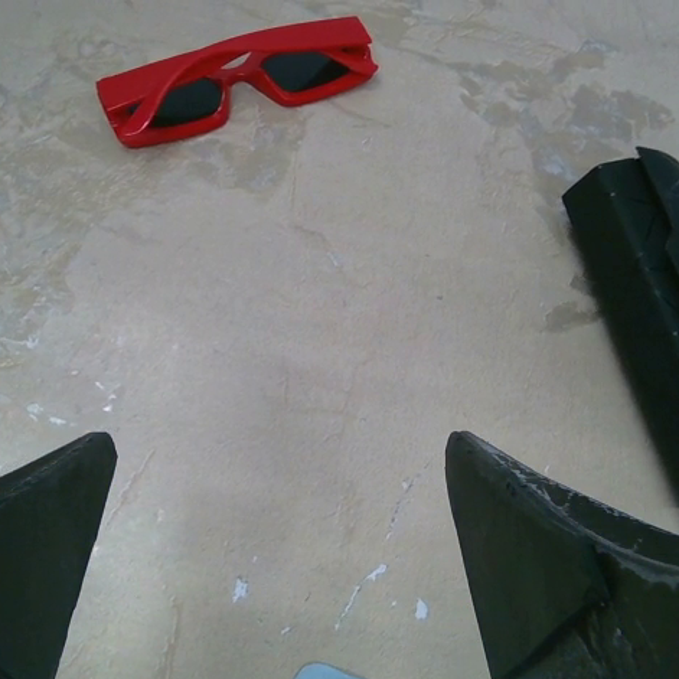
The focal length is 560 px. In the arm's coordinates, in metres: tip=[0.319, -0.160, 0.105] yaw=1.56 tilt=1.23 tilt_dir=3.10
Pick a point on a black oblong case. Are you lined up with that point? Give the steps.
Black oblong case: pixel (676, 332)
Going straight down, the gripper lands at: (267, 496)
Error right in the image ≈ 0.166 m
Error up in the image ≈ 0.062 m
Image right, in the arm's axes = (cos(yaw), sin(yaw)) = (cos(1.56), sin(1.56)) = (0.011, 1.000)
Image up, in the arm's axes = (-sin(yaw), cos(yaw)) = (-1.000, 0.011)
Move = error right × image right + error up × image up = 0.166 × (0.011, 1.000) + 0.062 × (-1.000, 0.011) = (-0.060, 0.167) m
Target = tip + move = (0.319, -0.160) + (-0.060, 0.167) = (0.259, 0.007) m
Length of the move = √((-0.060)² + 0.167²) = 0.177 m
Lined up (within 0.02 m)? 0.177 ≥ 0.02, so no
